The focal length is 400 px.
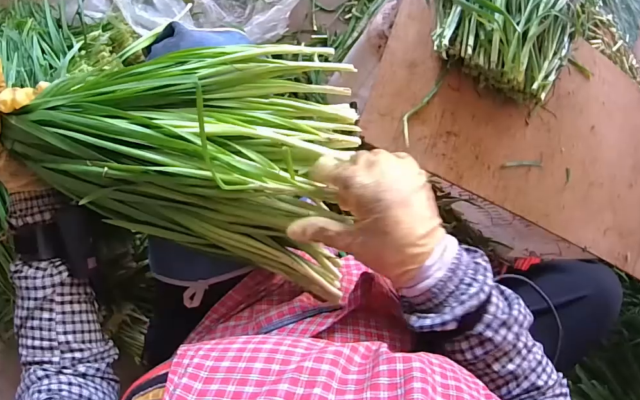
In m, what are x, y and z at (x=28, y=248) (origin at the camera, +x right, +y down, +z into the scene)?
(-0.281, 0.057, 0.310)

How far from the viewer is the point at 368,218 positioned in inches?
11.93

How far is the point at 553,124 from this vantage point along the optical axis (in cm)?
52.8

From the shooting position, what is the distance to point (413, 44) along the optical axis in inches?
19.70

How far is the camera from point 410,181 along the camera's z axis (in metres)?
0.32

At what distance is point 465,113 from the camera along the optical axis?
1.655 feet

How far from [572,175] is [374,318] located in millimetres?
412

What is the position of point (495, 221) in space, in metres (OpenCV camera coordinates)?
(0.361, 0.051, 0.753)

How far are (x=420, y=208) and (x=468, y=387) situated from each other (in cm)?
14.4

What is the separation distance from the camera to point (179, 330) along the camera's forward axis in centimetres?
43.5

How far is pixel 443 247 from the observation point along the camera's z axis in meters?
0.32

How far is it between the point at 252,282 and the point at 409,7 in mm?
419

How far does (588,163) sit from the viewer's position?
536 millimetres

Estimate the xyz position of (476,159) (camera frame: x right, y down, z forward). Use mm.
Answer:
(213, -50, 505)

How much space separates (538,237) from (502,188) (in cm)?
29.1

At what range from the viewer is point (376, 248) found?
0.30m

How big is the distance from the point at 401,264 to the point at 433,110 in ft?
0.88
